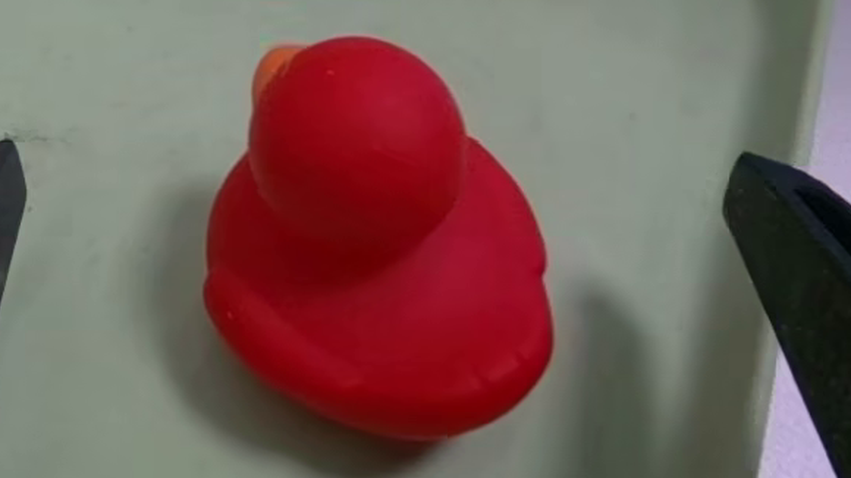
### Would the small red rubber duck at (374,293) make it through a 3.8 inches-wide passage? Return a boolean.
true

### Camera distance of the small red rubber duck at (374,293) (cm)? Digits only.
11.6

